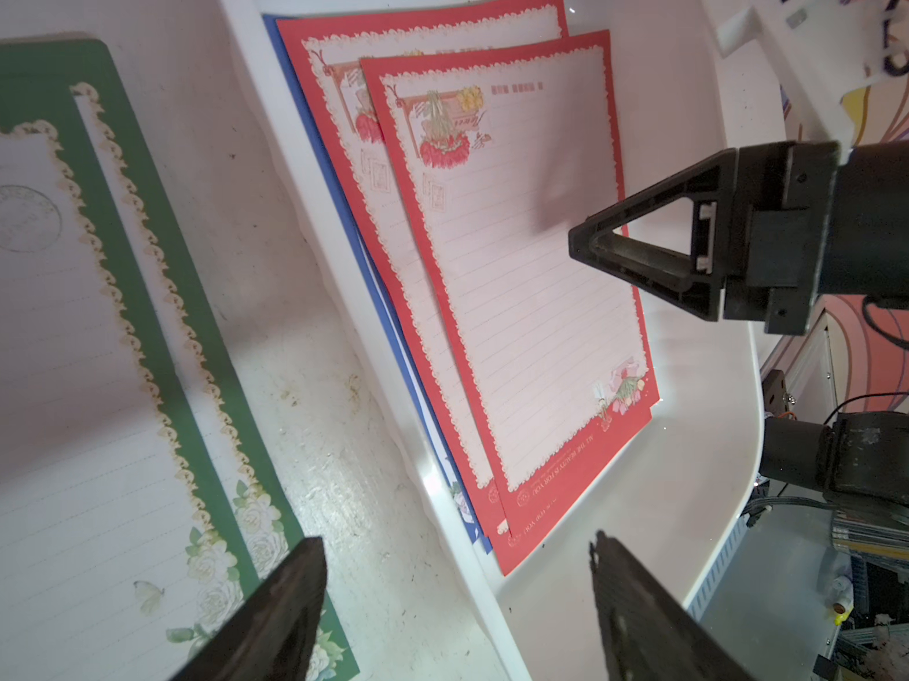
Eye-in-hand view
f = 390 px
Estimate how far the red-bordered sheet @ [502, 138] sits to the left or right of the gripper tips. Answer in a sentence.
Measured sideways from the fingers, the position of the red-bordered sheet @ [502, 138] is 1.0 in right.

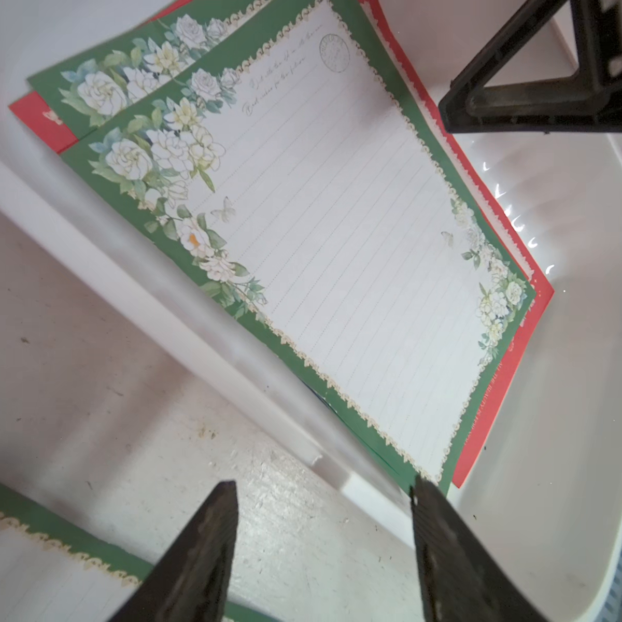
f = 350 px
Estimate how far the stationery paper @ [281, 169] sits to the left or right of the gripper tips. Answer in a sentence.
Measured sideways from the fingers, the position of the stationery paper @ [281, 169] is 0.9 in left.

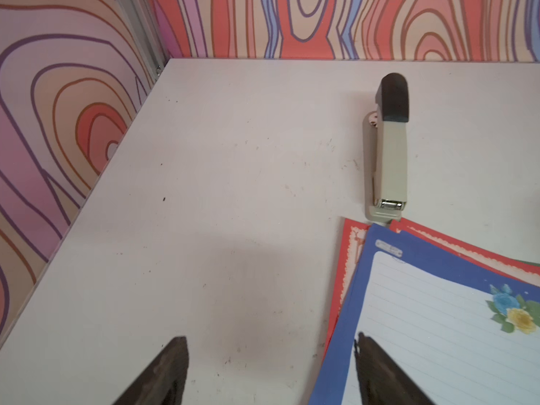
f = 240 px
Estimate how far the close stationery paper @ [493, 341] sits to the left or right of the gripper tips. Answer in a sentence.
Measured sideways from the fingers, the position of the close stationery paper @ [493, 341] is 6.7 in right.

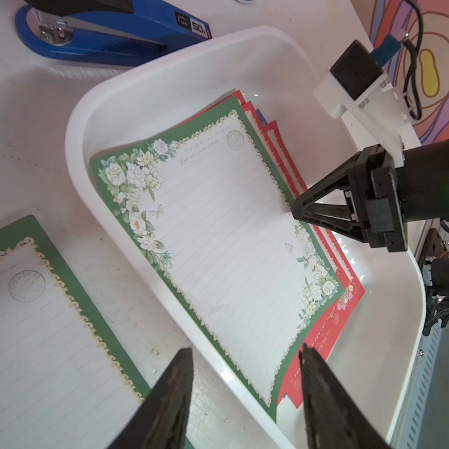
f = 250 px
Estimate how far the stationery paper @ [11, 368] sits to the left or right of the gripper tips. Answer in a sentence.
Measured sideways from the fingers, the position of the stationery paper @ [11, 368] is 5.8 in left.

